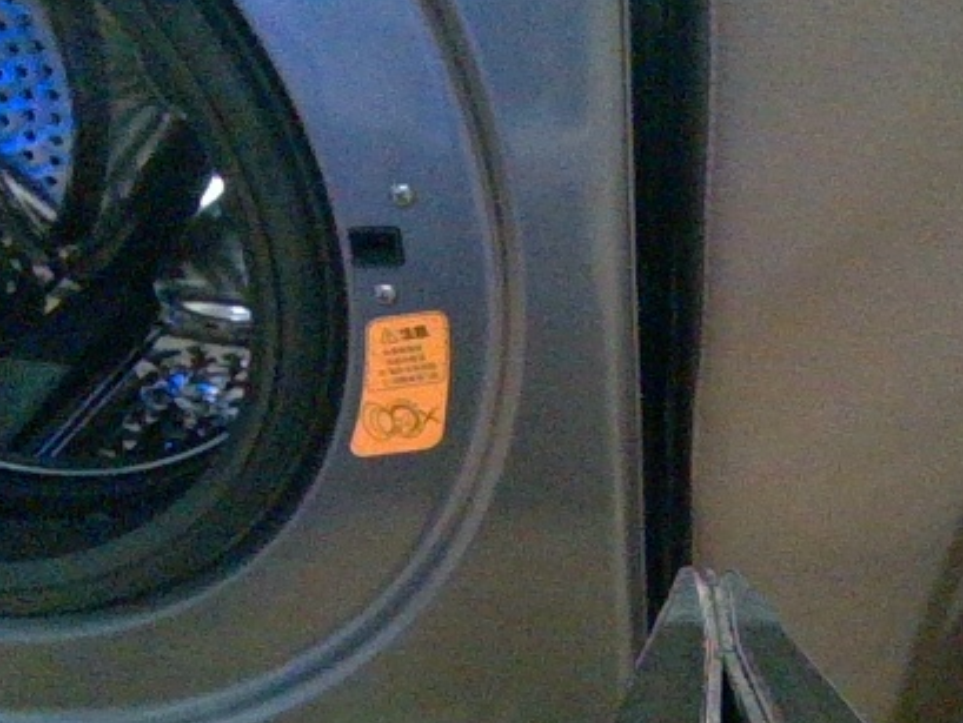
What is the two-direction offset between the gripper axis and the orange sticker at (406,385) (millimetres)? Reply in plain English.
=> Move the gripper 85 mm to the left and 109 mm down.
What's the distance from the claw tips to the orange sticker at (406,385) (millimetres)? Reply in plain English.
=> Close to 269 mm.
